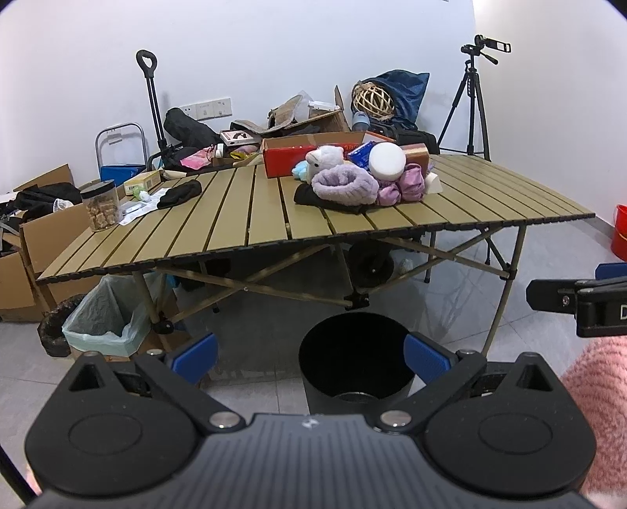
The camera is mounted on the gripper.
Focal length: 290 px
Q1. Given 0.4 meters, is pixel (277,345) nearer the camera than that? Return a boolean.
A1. false

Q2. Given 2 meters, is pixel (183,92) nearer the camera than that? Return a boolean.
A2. true

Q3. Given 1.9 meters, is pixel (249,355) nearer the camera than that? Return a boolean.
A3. true

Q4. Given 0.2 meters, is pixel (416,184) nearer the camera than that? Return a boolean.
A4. false

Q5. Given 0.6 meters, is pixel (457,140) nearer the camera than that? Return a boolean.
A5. false

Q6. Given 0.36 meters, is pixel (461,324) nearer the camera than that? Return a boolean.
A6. false

